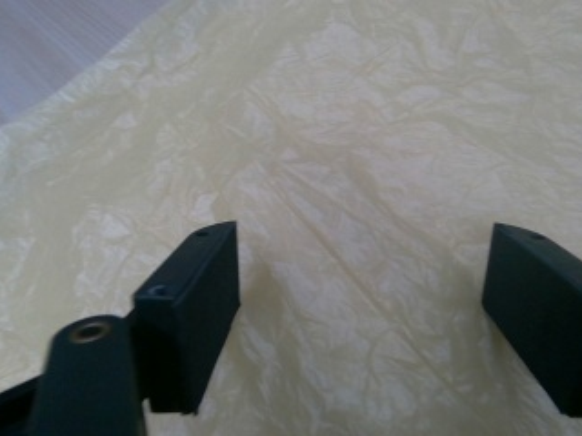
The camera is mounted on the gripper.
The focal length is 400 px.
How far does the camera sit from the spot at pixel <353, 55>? 0.154 m.
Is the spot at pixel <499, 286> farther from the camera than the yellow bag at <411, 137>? No.
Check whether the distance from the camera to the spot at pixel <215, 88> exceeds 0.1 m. Yes.
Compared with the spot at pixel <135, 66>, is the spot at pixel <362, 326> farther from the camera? No.
